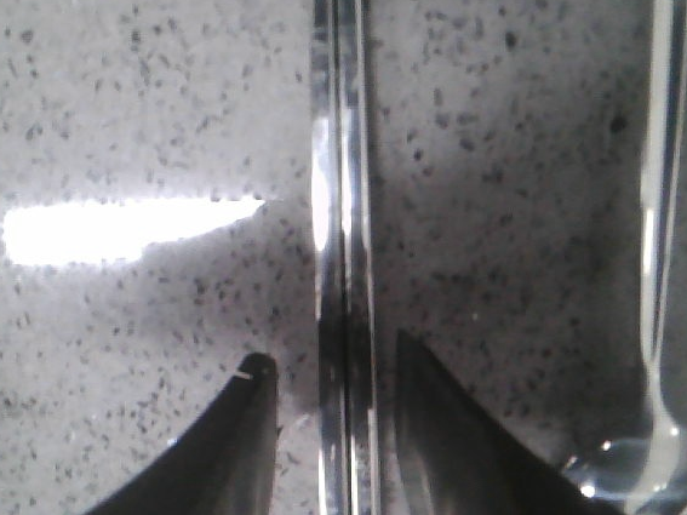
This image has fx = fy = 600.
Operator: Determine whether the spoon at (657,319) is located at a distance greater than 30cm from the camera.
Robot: Nope.
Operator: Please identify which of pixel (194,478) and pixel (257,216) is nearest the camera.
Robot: From the camera's viewpoint, the closer of pixel (194,478) and pixel (257,216) is pixel (194,478).
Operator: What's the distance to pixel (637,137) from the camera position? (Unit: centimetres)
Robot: From the lens, pixel (637,137) is about 12.1cm away.
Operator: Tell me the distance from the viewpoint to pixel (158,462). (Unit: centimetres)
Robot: Pixel (158,462) has a depth from the camera of 7.7cm.
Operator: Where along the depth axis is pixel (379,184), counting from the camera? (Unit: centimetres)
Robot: The camera sees pixel (379,184) at a depth of 12.4cm.
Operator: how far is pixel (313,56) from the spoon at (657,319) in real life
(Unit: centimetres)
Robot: As the crow flies, the spoon at (657,319) to pixel (313,56) is 9.2cm.
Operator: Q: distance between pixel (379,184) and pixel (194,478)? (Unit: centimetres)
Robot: A straight line from pixel (379,184) to pixel (194,478) would be 7.1cm long.
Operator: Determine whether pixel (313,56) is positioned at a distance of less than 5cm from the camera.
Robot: Nope.
